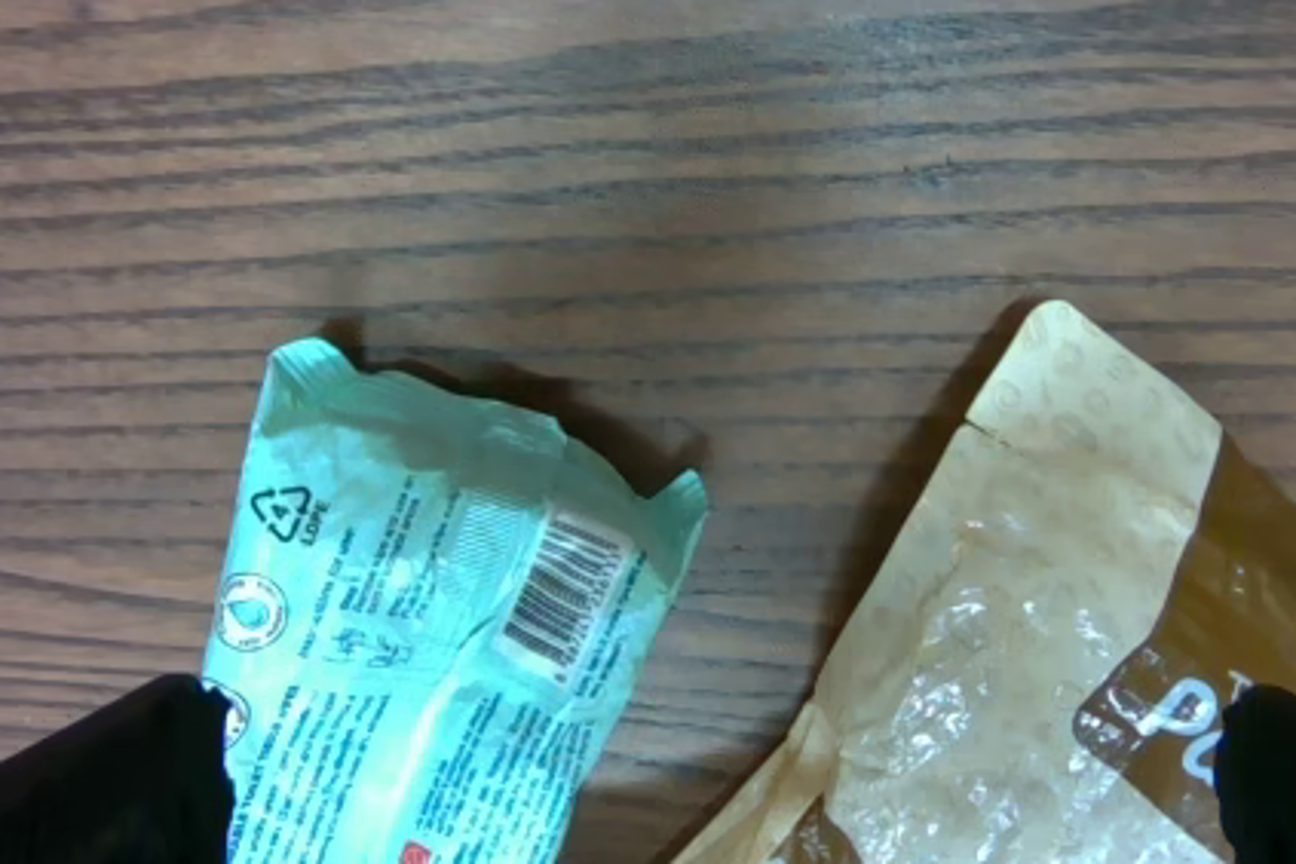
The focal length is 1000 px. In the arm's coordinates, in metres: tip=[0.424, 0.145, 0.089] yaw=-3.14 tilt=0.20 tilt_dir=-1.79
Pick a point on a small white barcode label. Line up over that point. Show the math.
Small white barcode label: pixel (586, 553)
Where the gripper would land: (723, 441)
Error right in the picture ≈ -0.024 m
Error up in the picture ≈ -0.014 m
Picture right, in the arm's axes = (cos(yaw), sin(yaw)) = (cos(-3.14), sin(-3.14)) = (-1.000, -0.002)
Picture up, in the arm's axes = (-sin(yaw), cos(yaw)) = (0.002, -1.000)
Move = error right · picture right + error up · picture up = -0.024 · (-1.000, -0.002) + (-0.014) · (0.002, -1.000) = (0.024, 0.014) m
New position = tip + move = (0.424, 0.145) + (0.024, 0.014) = (0.448, 0.159) m
Length of the move = √(0.024² + 0.014²) = 0.028 m
Lined up already (within 0.02 m)? 0.028 ≥ 0.02, so no
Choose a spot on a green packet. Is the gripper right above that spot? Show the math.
Green packet: pixel (451, 568)
Where the gripper would land: (723, 441)
Error right in the picture ≈ -0.046 m
Error up in the picture ≈ -0.016 m
Picture right, in the arm's axes = (cos(yaw), sin(yaw)) = (cos(-3.14), sin(-3.14)) = (-1.000, -0.002)
Picture up, in the arm's axes = (-sin(yaw), cos(yaw)) = (0.002, -1.000)
Move = error right · picture right + error up · picture up = -0.046 · (-1.000, -0.002) + (-0.016) · (0.002, -1.000) = (0.046, 0.016) m
New position = tip + move = (0.424, 0.145) + (0.046, 0.016) = (0.470, 0.161) m
Length of the move = √(0.046² + 0.016²) = 0.049 m
Lined up (within 0.02 m)? 0.049 ≥ 0.02, so no
